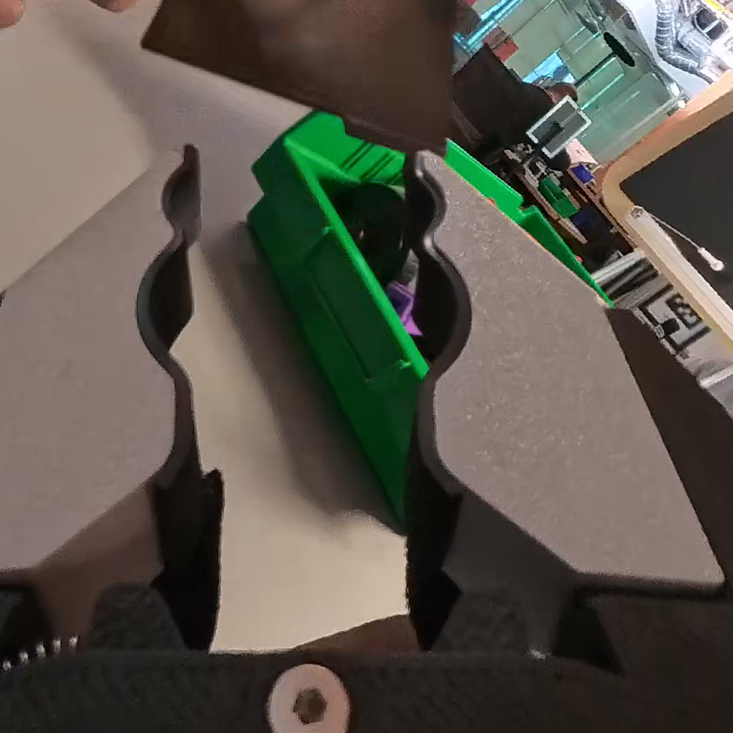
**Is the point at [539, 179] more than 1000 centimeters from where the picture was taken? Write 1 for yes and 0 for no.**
0

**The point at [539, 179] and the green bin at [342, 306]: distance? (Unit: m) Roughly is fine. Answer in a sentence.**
In the real scene, the point at [539, 179] and the green bin at [342, 306] are separated by 4.65 meters, point to point.

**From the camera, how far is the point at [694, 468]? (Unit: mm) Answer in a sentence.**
The camera sees the point at [694, 468] at a depth of 81 millimeters.

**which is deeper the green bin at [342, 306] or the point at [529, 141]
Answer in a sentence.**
Between the green bin at [342, 306] and the point at [529, 141], the greater distance from the camera belongs to the point at [529, 141].

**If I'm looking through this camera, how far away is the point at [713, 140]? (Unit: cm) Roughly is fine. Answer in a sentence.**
The camera sees the point at [713, 140] at a depth of 74 centimeters.

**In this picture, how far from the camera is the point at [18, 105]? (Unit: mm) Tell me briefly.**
The point at [18, 105] sits 271 millimeters from the camera.

